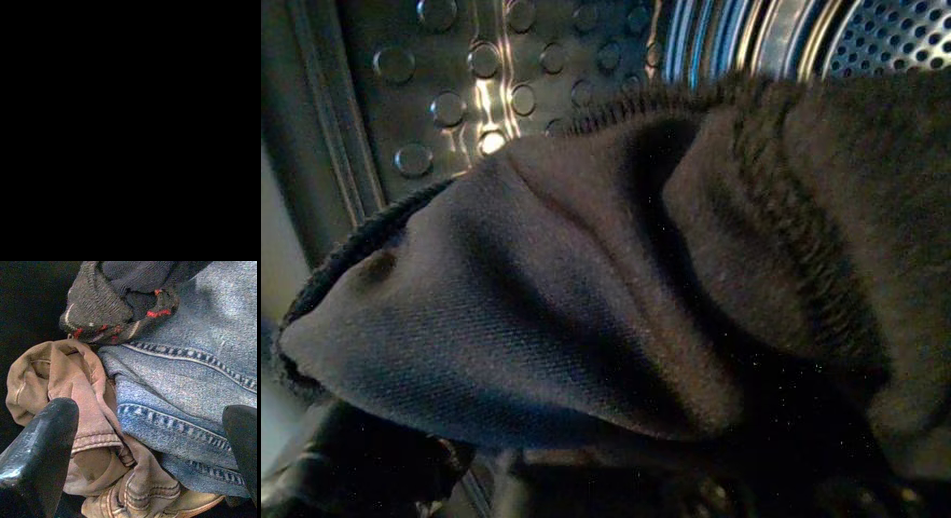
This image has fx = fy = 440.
Can you tell how far the dark garment at (616, 281) is from the camera? Answer in centimetres. Reply in plain English.
It's about 6.1 cm away.
Can you tell how far the washer drum at (584, 77) is from the camera? Answer in centimetres. Reply in plain English.
It's about 38.4 cm away.
Can you tell how far point (505, 124) is from the camera? Answer in centimetres. Reply in plain English.
It's about 34.1 cm away.
Can you tell how far point (573, 169) is from the camera? Answer in centimetres. Reply in plain English.
It's about 6.6 cm away.
Can you tell how far point (411, 247) is from the camera? Answer in centimetres. Reply in plain English.
It's about 7.1 cm away.
